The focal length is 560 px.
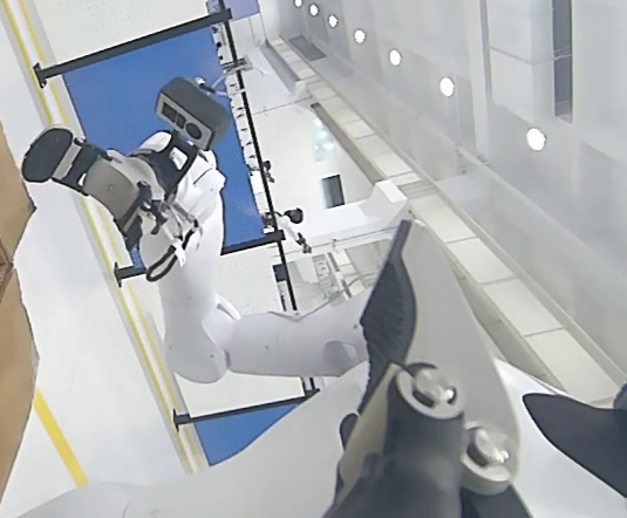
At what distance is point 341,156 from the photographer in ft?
25.746

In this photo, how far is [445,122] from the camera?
25.468 feet

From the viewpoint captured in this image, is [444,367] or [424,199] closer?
[444,367]

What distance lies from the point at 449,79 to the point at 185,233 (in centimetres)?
738.5

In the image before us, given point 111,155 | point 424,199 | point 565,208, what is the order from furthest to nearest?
1. point 424,199
2. point 565,208
3. point 111,155

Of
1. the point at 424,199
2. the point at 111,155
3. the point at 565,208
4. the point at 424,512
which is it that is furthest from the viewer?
the point at 424,199

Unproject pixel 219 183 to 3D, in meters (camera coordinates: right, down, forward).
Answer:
(-0.105, -0.087, 0.657)

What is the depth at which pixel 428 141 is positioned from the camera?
8071 mm

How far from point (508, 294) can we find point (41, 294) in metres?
5.710

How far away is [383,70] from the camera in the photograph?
27.078 ft

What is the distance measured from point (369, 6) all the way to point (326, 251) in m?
3.577

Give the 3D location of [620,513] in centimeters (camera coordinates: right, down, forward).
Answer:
(22.1, 18.7, 50.3)

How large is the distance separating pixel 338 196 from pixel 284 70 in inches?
75.62

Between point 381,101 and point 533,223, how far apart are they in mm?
2601

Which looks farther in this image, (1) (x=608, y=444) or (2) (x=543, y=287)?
(2) (x=543, y=287)

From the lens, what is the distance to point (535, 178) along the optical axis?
22.838ft

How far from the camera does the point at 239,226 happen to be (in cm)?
366.7

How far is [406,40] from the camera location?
7.756 meters

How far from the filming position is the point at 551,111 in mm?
6502

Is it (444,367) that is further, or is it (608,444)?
(608,444)

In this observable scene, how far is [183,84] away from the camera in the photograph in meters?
0.486

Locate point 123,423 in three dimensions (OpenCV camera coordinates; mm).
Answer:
(-1049, 955, 3136)

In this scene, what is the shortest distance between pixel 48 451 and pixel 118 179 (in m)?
2.100
